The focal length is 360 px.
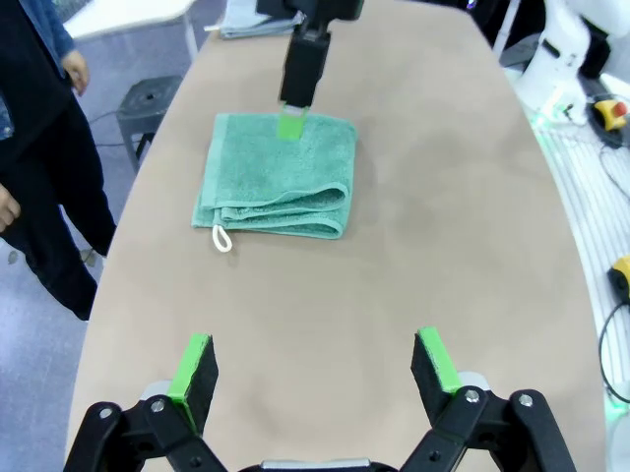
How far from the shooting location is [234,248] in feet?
1.266

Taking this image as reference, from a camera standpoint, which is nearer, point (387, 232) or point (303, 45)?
point (303, 45)

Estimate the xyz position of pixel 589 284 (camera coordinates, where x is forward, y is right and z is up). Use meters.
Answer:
(0.513, 0.501, -0.078)

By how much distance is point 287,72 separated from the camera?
0.877 ft

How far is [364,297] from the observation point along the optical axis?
358mm

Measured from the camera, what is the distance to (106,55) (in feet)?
7.222

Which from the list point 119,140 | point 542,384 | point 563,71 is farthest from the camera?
point 119,140

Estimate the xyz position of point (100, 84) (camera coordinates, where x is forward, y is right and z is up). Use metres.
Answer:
(1.997, -1.480, 1.094)

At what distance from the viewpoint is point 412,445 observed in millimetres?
284

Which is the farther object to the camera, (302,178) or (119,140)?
(119,140)

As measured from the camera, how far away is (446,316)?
34.7 cm

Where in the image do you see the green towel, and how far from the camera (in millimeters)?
(281,177), 429 millimeters

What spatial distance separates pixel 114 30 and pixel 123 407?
914 mm

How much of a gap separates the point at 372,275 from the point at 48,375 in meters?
1.451

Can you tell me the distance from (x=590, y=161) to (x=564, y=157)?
92 mm

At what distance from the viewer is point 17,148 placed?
0.559m

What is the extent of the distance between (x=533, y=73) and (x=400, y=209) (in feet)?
2.050

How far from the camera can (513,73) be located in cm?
80.4
